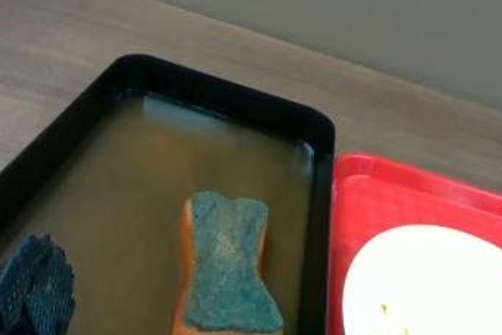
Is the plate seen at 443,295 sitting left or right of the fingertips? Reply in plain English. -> For alignment with the plate seen at 443,295, the direction of travel is right.
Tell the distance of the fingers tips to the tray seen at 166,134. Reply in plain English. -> Right now, the tray seen at 166,134 is 29.8 centimeters from the gripper tips.
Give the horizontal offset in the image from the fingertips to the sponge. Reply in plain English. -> The lateral offset of the sponge from the gripper fingertips is 3.7 centimeters to the left.
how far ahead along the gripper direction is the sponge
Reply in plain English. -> In the gripper's forward direction, the gap from the tips to the sponge measures 8.8 centimeters.
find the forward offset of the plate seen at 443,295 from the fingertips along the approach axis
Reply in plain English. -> The approach-axis offset between the TCP and the plate seen at 443,295 is 16.4 centimeters.
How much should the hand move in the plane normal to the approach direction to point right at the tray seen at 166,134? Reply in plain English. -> The in-plane displacement from the gripper axis to the tray seen at 166,134 amounts to 10.9 centimeters to the left and 11.7 centimeters down.
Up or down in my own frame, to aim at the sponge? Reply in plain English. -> In the camera picture, the jaws need to travel toward the sponge by going down.
